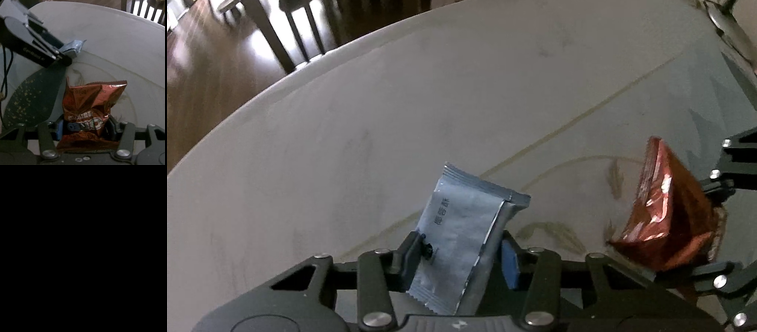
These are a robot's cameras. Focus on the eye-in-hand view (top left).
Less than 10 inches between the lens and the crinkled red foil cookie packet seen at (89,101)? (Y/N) Y.
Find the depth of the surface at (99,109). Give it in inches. From the lens, the surface at (99,109) is about 4.7 inches away.
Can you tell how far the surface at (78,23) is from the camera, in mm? The estimated depth of the surface at (78,23) from the camera is 311 millimeters.
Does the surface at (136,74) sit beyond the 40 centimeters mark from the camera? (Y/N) N.
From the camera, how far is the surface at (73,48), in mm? Along the camera's viewing axis, the surface at (73,48) is 211 millimeters out.
